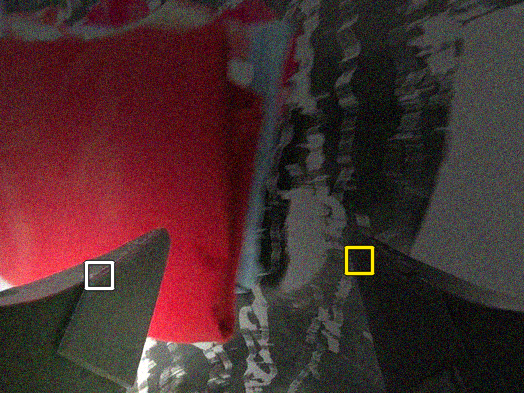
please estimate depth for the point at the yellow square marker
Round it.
Approx. 14 cm

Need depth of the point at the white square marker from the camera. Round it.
Approx. 9 cm

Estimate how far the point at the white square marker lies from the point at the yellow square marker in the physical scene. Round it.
Approx. 10 cm

